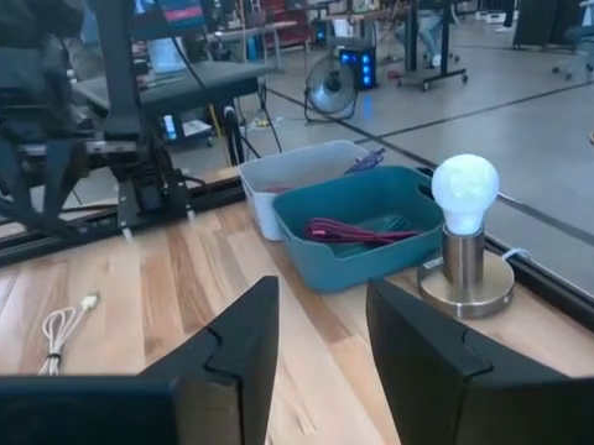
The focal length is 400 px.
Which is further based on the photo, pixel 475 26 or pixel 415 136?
pixel 475 26

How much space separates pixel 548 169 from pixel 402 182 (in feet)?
8.332

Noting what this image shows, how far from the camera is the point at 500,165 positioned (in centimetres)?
275.2

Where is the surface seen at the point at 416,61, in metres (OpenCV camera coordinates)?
(1.413, -1.915, 4.821)

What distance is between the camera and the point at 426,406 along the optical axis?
7.2 centimetres

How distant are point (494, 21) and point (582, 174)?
423.4 centimetres

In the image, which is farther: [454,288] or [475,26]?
[475,26]

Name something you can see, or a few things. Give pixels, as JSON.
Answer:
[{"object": "teal bin", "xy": [365, 229]}]

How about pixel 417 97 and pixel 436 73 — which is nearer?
pixel 417 97

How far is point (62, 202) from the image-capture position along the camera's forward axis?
0.351 meters

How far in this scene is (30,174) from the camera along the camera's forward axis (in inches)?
13.60

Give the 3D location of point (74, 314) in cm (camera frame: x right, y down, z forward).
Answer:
(-27.3, 11.3, 48.5)

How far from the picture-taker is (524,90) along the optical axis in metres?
4.057

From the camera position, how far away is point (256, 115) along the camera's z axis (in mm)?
3965

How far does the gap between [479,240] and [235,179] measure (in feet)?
1.522

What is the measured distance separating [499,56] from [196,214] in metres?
5.806

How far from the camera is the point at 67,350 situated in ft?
1.421

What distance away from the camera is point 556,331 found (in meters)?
0.381
